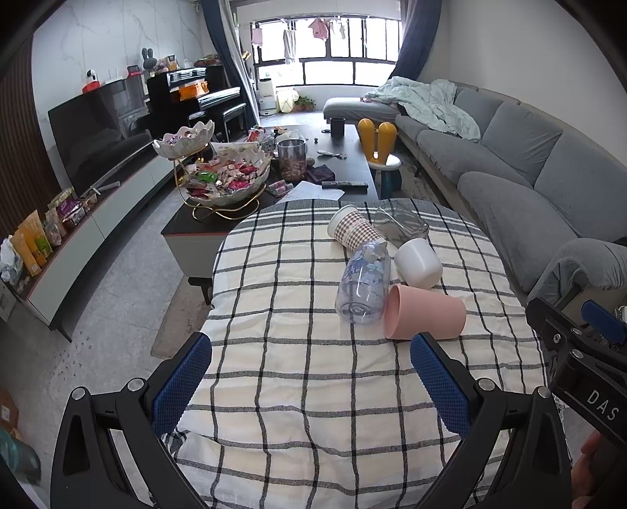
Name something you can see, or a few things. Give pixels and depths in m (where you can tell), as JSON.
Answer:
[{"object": "checked paper cup", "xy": [355, 231], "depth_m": 0.399}, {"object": "checked cloth", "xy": [298, 376], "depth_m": 0.288}, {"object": "dark coffee table", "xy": [358, 164], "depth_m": 0.943}, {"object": "white cup", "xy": [418, 263], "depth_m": 0.345}, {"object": "clear glass bowl", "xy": [402, 224]}, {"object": "clear patterned cup", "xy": [365, 282]}]

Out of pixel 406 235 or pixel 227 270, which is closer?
pixel 227 270

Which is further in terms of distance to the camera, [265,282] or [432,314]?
[265,282]

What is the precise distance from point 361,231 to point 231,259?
0.803 ft

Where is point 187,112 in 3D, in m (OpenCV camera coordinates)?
(-1.178, -1.460, 1.731)

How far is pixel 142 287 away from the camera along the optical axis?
3.461 feet

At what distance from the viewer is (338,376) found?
0.286 metres

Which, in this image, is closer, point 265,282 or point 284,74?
point 265,282

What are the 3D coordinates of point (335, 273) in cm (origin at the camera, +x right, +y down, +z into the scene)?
(4.1, 1.3, 40.9)

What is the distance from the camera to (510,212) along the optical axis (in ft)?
2.244

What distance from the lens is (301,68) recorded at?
3.420m

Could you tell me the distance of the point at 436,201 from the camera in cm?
146.7

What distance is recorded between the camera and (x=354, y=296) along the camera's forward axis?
0.987 feet

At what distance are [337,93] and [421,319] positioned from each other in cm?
487.8

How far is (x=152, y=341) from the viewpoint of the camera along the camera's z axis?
0.843 m

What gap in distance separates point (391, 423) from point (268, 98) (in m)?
4.942

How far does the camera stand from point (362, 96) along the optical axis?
372.9cm

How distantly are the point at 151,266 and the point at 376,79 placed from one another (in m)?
4.785
